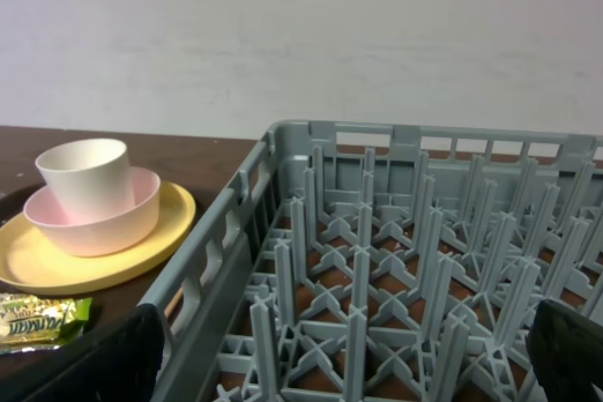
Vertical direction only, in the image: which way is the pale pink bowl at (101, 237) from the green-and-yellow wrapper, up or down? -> up
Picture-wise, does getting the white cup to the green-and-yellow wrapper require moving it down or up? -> down
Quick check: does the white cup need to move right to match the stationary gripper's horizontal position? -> yes
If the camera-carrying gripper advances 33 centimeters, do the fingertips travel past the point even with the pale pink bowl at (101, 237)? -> yes
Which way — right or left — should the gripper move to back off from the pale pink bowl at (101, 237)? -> right
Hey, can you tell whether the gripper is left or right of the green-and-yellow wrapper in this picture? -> right
